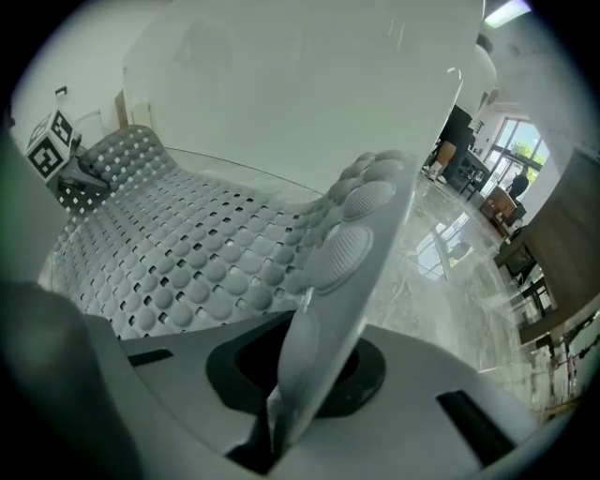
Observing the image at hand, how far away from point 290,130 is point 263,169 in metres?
0.104

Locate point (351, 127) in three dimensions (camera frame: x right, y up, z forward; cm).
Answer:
(7.6, 17.5, 18.0)

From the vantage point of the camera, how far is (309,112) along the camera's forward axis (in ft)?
0.596

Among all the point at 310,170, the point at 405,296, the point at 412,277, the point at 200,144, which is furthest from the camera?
the point at 200,144

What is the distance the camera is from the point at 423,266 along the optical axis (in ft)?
0.666

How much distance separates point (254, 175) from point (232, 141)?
0.342ft

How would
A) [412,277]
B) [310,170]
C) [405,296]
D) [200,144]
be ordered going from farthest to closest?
1. [200,144]
2. [310,170]
3. [412,277]
4. [405,296]

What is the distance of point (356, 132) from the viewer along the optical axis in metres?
0.182

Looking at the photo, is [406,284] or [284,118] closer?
[406,284]

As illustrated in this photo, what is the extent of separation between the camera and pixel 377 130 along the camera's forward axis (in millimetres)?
169

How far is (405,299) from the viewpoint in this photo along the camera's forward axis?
0.154 m

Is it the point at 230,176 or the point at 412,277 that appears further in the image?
the point at 230,176

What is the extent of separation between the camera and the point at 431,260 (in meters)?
0.220

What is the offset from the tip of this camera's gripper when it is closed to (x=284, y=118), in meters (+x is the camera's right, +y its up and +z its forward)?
(-0.023, 0.265, 0.095)

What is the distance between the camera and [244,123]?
0.229m

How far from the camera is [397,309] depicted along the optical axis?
5.63 inches

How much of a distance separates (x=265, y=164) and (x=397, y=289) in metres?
0.327

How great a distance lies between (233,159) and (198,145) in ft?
0.499

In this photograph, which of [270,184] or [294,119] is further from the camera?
[270,184]

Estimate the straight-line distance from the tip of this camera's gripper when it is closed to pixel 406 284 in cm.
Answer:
16.9

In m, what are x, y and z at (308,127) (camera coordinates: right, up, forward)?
(0.012, 0.189, 0.199)

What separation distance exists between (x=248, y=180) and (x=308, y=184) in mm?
122

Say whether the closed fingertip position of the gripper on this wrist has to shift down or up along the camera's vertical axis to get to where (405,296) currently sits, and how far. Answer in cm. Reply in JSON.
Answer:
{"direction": "down", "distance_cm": 2.2}

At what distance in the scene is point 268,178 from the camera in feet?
0.928

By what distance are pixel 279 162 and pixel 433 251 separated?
1.237 ft

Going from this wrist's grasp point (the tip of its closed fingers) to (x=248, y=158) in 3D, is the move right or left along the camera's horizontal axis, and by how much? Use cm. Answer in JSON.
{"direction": "left", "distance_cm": 11.3}

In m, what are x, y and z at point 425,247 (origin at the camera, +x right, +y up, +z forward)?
(0.259, -0.014, 0.243)
